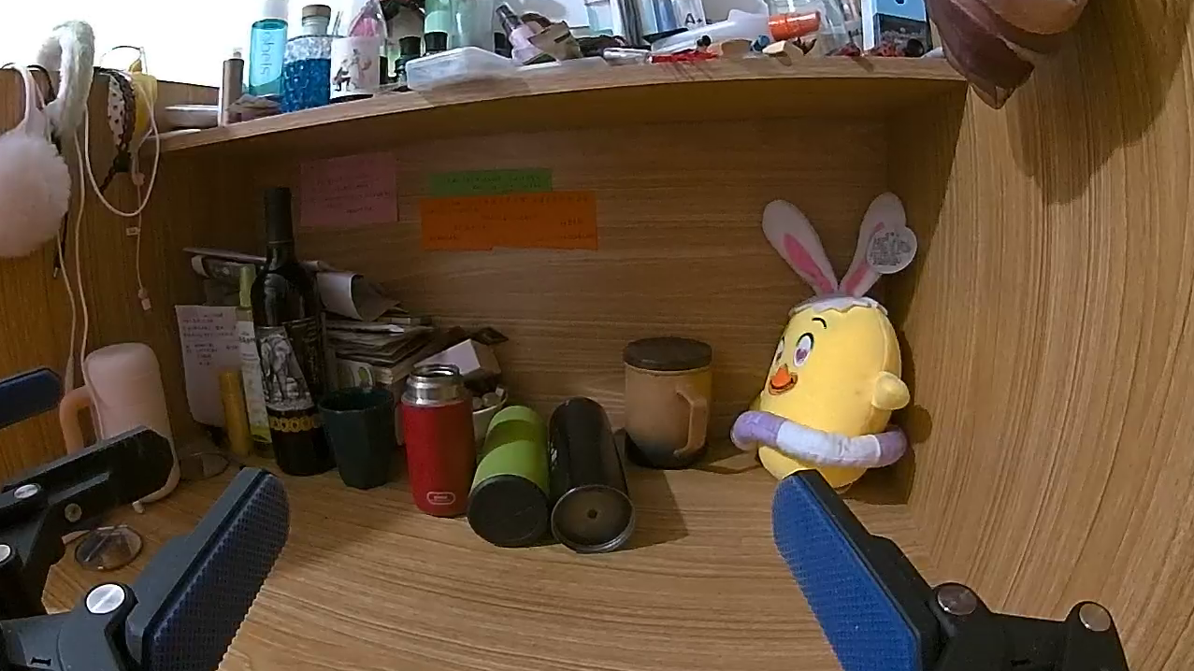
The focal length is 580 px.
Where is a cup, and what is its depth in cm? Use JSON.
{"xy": [358, 435], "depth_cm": 51.7}
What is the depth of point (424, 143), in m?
0.653
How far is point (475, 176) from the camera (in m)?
0.645
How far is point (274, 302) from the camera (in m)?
0.529
